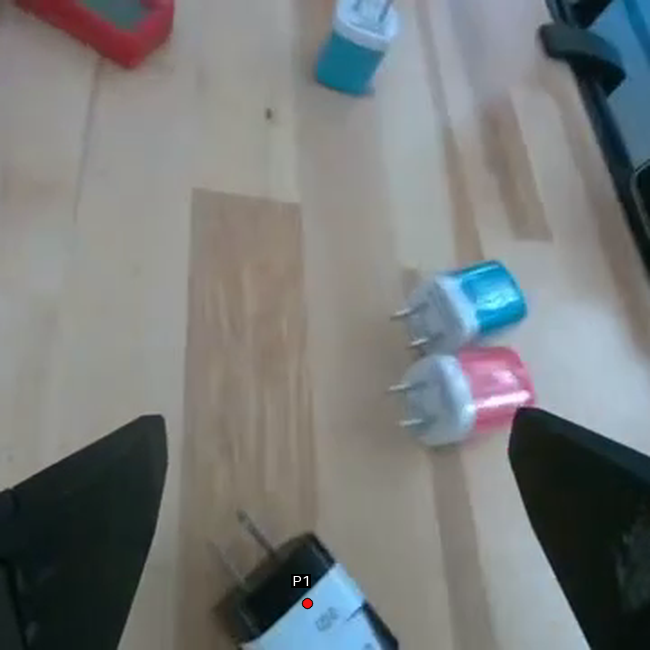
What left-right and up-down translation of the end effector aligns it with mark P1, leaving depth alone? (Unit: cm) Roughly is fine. Move the gripper 1cm left and 6cm down.
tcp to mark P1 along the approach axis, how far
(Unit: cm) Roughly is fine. Something like 2cm.
